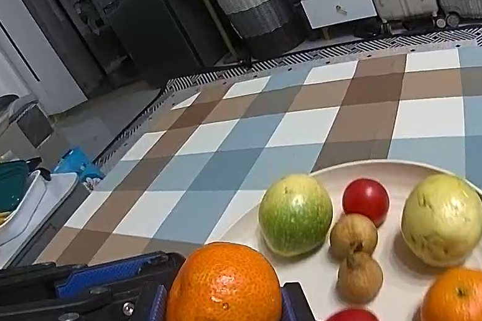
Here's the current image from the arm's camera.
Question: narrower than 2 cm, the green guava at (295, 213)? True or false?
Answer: false

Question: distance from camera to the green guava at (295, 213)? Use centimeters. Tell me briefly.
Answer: Along the camera's viewing axis, the green guava at (295, 213) is 22.5 cm out.

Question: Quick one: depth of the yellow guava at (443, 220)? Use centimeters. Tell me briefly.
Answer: The camera sees the yellow guava at (443, 220) at a depth of 16.5 cm.

